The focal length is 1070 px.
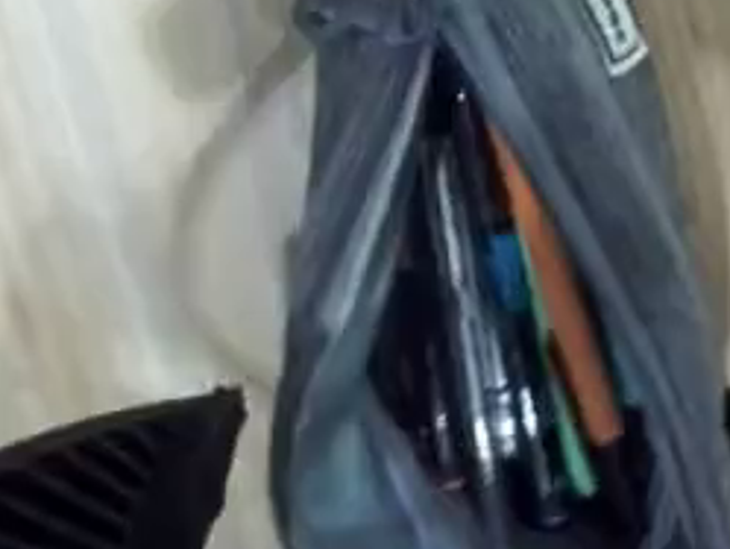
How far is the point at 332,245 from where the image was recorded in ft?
0.80

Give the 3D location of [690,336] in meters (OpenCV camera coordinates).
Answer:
(0.079, 0.015, 0.253)

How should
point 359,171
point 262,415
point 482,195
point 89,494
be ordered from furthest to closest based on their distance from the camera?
point 262,415 > point 482,195 > point 359,171 > point 89,494

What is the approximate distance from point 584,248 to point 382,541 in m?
0.11

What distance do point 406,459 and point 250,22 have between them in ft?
0.45

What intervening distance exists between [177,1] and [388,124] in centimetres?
12.2

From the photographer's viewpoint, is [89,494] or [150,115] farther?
[150,115]

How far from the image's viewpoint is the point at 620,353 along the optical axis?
24.4 centimetres

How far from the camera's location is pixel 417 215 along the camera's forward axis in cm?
30.0

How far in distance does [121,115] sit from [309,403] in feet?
0.44

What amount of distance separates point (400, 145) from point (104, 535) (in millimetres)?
113

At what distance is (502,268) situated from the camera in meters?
0.29

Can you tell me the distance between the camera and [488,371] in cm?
30.6

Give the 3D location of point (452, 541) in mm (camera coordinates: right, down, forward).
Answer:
(27, 80, 318)

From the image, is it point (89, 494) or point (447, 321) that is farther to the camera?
point (447, 321)

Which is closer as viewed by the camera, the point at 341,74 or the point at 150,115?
the point at 341,74

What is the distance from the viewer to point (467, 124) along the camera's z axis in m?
0.28

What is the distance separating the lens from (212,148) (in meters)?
0.34

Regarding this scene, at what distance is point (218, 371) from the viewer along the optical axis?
1.187ft

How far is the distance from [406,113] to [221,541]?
208mm

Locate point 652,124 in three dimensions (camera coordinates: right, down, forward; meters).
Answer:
(0.073, -0.038, 0.270)

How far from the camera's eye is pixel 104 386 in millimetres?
373

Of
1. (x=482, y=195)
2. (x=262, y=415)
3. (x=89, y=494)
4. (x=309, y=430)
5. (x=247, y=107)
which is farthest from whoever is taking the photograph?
(x=262, y=415)
